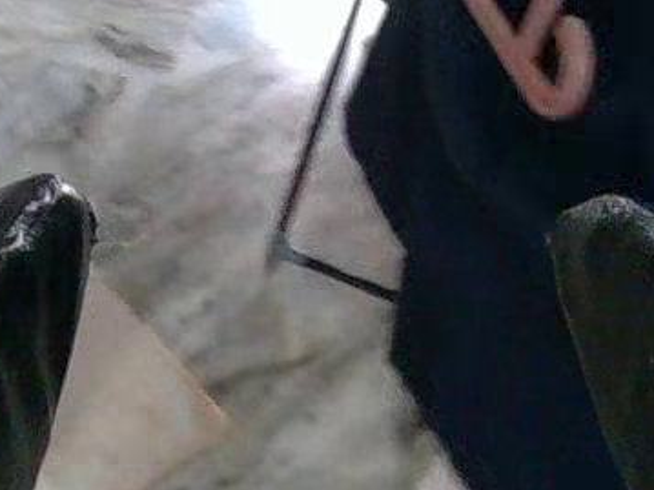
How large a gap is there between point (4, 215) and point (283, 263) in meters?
1.022

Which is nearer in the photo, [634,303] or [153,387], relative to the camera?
[634,303]

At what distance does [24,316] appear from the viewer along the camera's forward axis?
0.242 feet

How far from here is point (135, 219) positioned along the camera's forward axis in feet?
3.584

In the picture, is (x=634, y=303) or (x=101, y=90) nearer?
(x=634, y=303)

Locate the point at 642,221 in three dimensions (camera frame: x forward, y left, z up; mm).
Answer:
(87, -36, 3)

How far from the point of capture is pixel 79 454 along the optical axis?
84.1 cm

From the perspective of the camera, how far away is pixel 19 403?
75mm

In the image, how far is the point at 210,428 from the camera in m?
0.897

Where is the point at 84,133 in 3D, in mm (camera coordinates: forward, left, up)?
(1198, 404, 185)

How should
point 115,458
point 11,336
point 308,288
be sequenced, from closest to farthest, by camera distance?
point 11,336 < point 115,458 < point 308,288

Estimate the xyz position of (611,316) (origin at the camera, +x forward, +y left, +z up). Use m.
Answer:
(0.091, -0.033, -0.008)

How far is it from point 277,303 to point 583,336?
3.128ft

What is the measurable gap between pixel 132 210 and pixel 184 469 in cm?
41.7

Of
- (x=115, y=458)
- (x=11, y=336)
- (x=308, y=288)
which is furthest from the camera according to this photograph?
(x=308, y=288)

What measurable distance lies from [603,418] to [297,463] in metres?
0.838

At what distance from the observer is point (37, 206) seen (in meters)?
0.081

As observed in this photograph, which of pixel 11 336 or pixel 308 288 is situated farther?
pixel 308 288

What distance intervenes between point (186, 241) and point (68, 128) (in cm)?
31.5

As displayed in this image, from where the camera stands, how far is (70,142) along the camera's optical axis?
1.176 m

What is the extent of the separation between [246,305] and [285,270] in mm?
91

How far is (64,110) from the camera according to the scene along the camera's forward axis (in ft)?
4.026

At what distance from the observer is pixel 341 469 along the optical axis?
2.965ft
